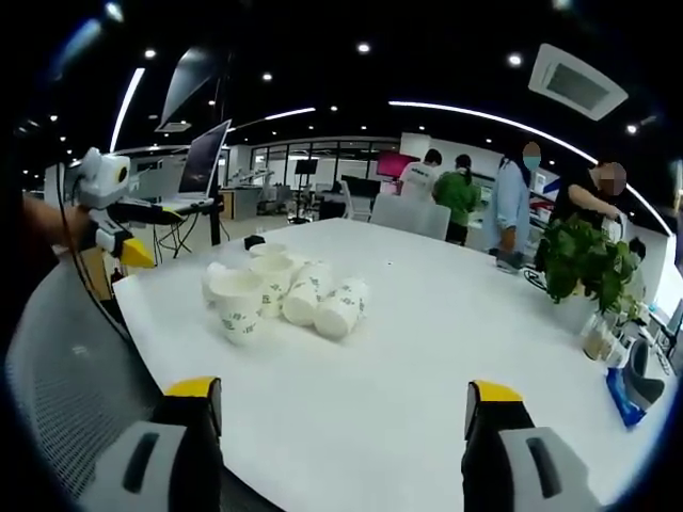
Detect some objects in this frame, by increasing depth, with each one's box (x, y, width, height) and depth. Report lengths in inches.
1. white paper cup: [209, 270, 55, 75]; 9.7 in
2. white paper cup: [315, 278, 54, 61]; 11.5 in
3. white paper cup: [250, 255, 45, 63]; 12.7 in
4. white paper cup: [283, 263, 49, 63]; 13.1 in
5. white paper cup: [202, 262, 26, 44]; 13.1 in
6. white paper cup: [249, 243, 37, 14]; 15.4 in
7. white paper cup: [284, 252, 29, 24]; 16.3 in
8. laptop: [159, 119, 73, 91]; 21.2 in
9. small black object: [244, 235, 21, 16]; 25.3 in
10. gray office chair: [370, 194, 80, 46]; 47.3 in
11. pink monitor screen: [377, 151, 42, 27]; 110.7 in
12. black monitor: [295, 159, 23, 16]; 166.5 in

